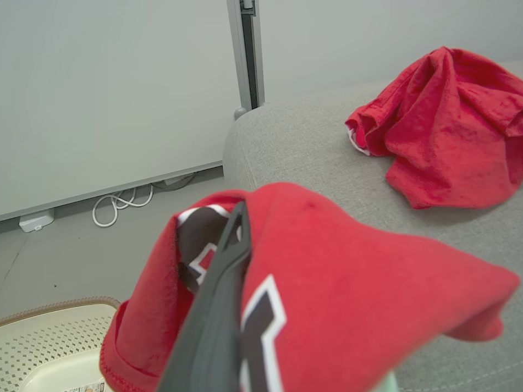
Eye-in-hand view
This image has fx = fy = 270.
From the image, the width of the lettered red garment seen at x=471, y=130 is estimated at 14.4 cm.
The camera sees the lettered red garment seen at x=471, y=130 at a depth of 21.8 cm.
